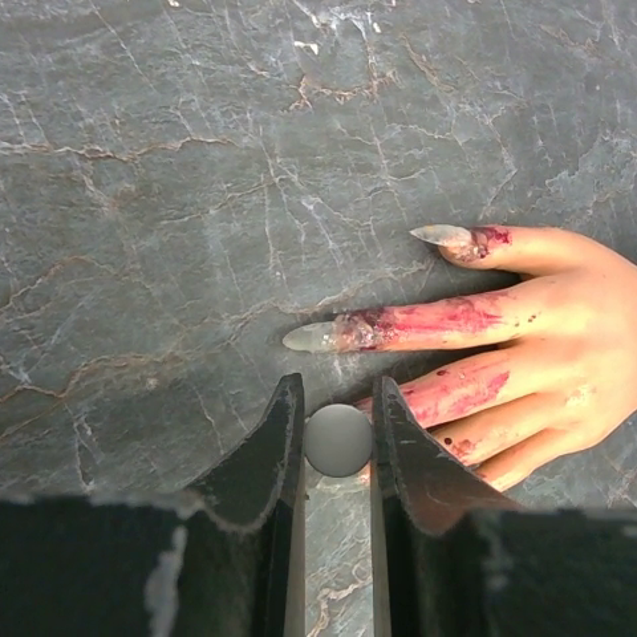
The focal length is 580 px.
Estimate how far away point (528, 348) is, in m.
0.198
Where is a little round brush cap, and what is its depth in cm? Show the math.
Pixel: (337, 439)
Edge pixels: (339, 404), (339, 478)
Size in pixels = 478 - 404 = 74 px
Physical size ≈ 1.6 cm
Distance = focal length * physical size / size in pixels = 580 * 1.6 / 74 = 12.5 cm
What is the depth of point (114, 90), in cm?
15.0
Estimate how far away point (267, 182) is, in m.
0.175
